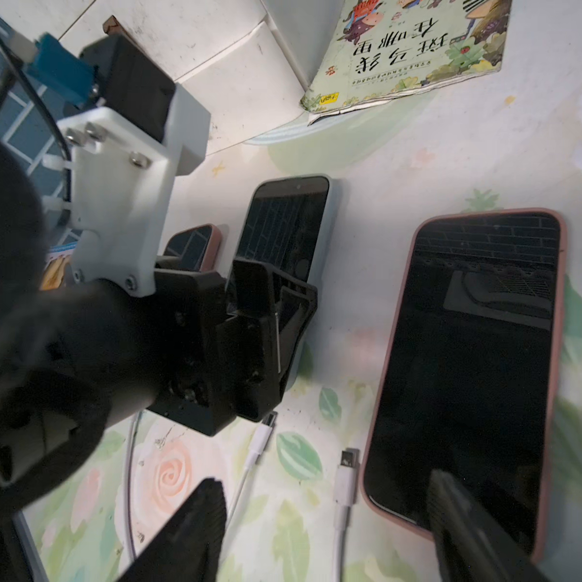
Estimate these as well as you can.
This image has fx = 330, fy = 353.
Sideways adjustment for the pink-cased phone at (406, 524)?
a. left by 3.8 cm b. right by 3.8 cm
b. right by 3.8 cm
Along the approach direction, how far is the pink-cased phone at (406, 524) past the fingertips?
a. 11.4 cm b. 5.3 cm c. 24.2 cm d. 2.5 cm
d. 2.5 cm
